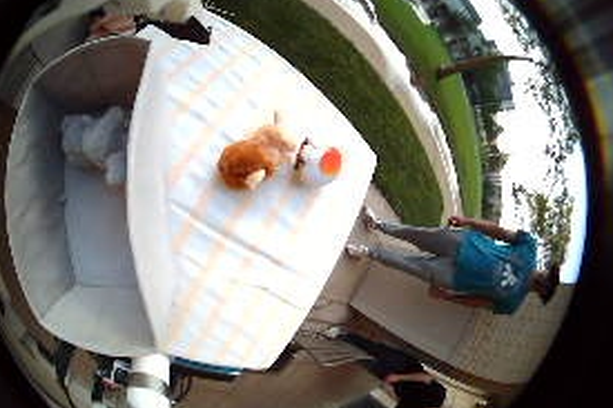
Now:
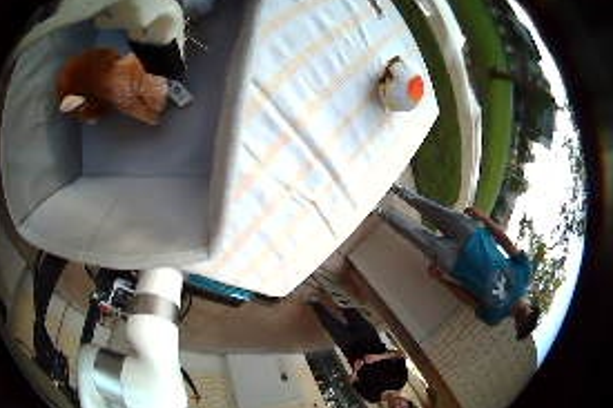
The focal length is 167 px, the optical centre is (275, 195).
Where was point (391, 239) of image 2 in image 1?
[387, 274]
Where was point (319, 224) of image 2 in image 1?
[276, 302]
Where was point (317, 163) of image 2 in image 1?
[255, 256]
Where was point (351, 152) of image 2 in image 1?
[286, 237]
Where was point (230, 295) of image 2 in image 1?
[222, 372]
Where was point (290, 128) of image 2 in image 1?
[222, 236]
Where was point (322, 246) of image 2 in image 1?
[287, 318]
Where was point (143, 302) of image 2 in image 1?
[137, 378]
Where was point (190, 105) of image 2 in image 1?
hidden
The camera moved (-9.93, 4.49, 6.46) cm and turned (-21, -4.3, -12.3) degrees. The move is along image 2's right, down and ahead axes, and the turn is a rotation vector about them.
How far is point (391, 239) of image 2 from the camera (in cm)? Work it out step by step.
In image 1: (387, 274)
Lens distortion: too large to triangulate
Depth by eye ≈ 151.0 cm
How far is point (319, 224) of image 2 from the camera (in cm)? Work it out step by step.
In image 1: (276, 302)
Lens distortion: too large to triangulate
Depth by eye ≈ 34.2 cm
